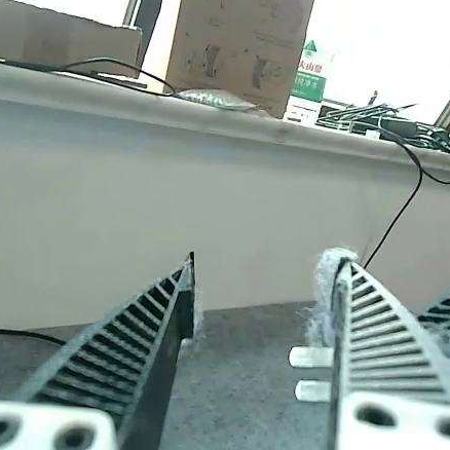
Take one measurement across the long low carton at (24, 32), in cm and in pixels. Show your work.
True size: about 4.6 cm
Edge pixels: (19, 59), (30, 5)
Apparent size = sqrt((30 - 19)^2 + (59 - 5)^2) = 55 px
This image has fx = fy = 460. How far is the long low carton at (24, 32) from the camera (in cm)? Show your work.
Depth = focal length * true size / apparent size = 460 * 4.6 / 55 = 38.5 cm
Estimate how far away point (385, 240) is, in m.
0.745
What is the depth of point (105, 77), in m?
0.450
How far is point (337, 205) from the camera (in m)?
0.683
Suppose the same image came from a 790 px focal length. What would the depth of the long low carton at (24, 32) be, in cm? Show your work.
Depth = focal length * true size / apparent size = 790 * 4.6 / 55 = 66.1 cm
